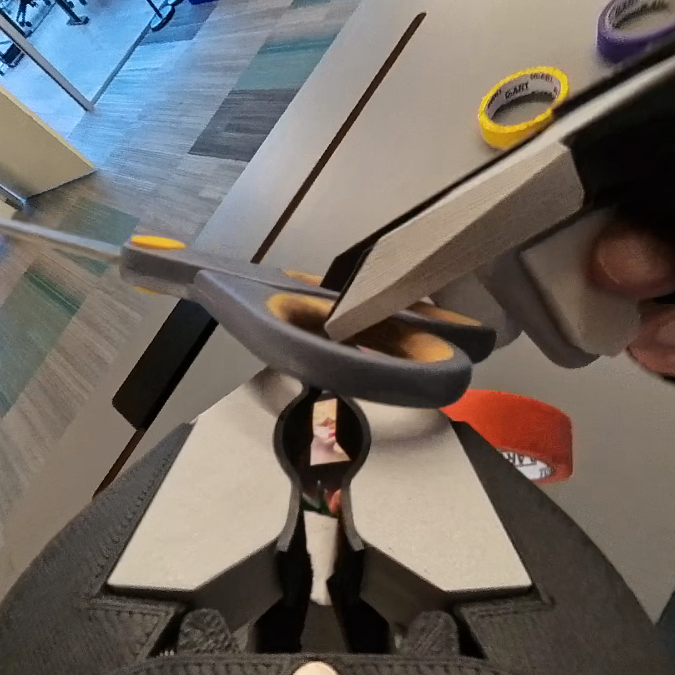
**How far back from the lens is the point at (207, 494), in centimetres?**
7.6 centimetres.

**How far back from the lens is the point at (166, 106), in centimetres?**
308.4 centimetres.

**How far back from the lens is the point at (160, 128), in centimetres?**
297.1 centimetres.

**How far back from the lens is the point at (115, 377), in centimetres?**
72.3 centimetres.

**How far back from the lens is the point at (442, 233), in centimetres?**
10.6 centimetres.

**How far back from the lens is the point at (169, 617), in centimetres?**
5.7 centimetres.

